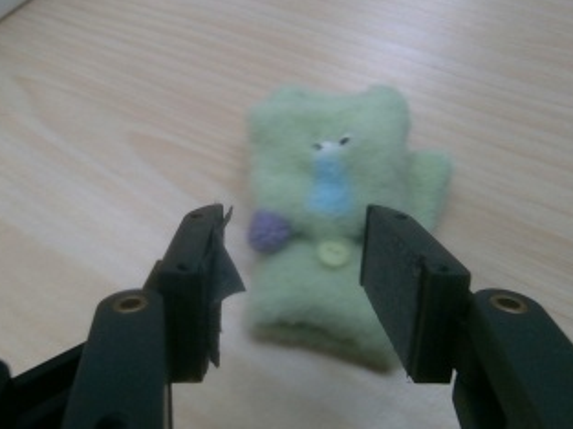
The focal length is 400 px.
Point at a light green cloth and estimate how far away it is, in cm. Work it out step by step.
Location: (334, 165)
Opposite edges: (347, 358), (350, 95)
Size in the image = sqrt((350 - 347)^2 + (358 - 95)^2) = 263 px
Actual size: about 10.2 cm
Distance from the camera = focal length * actual size / size in the image = 400 * 10.2 / 263 = 15.5 cm
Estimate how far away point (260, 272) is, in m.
0.145
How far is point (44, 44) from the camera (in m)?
0.234
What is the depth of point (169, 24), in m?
0.238
